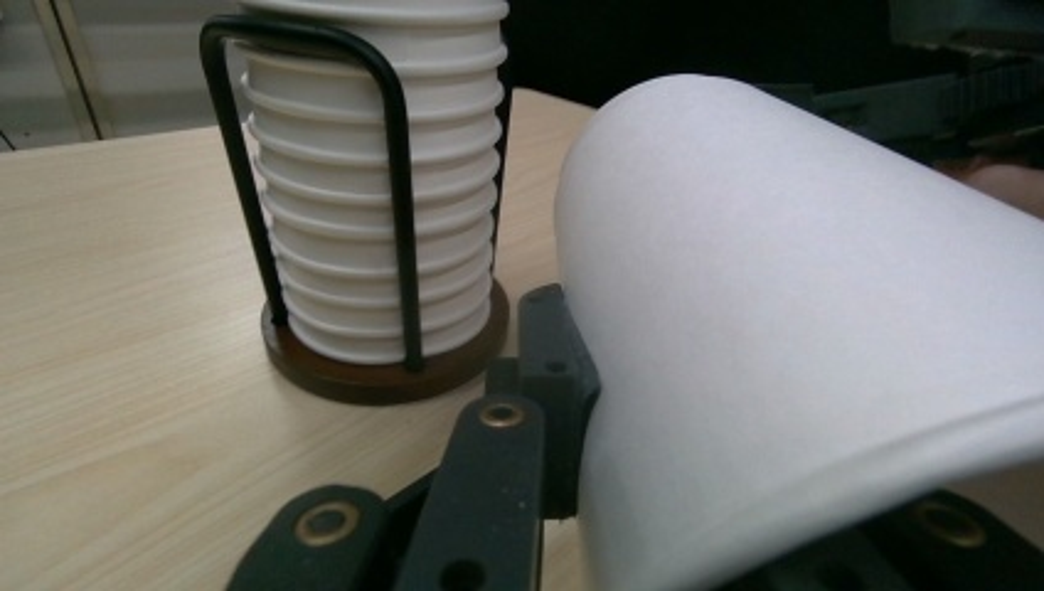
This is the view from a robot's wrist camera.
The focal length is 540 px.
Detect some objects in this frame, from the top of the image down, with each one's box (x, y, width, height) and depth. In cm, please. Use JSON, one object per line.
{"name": "stacked white cup", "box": [241, 0, 266, 364], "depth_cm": 15.6}
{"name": "black wire cup holder", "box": [199, 15, 311, 389], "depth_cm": 20.2}

